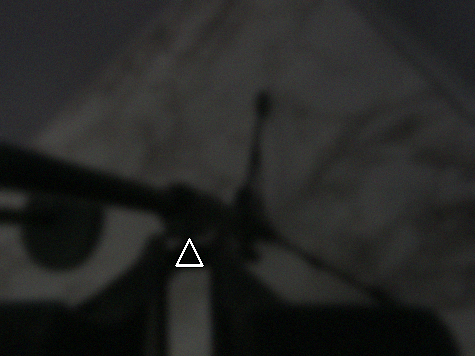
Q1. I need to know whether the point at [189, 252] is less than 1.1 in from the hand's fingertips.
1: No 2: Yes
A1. 2

